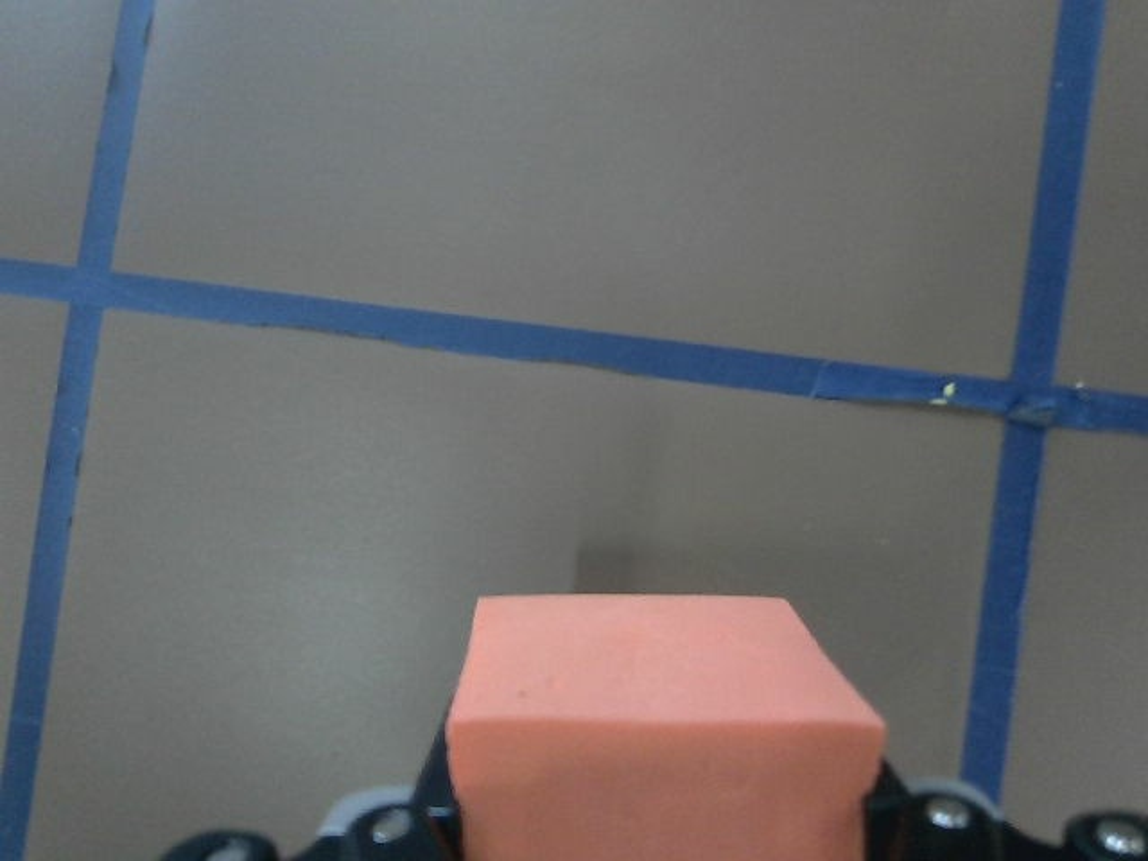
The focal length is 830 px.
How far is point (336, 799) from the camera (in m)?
0.21
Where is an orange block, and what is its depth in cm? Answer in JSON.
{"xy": [628, 727], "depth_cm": 12.0}
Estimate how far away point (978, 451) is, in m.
0.20
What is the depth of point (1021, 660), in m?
0.20
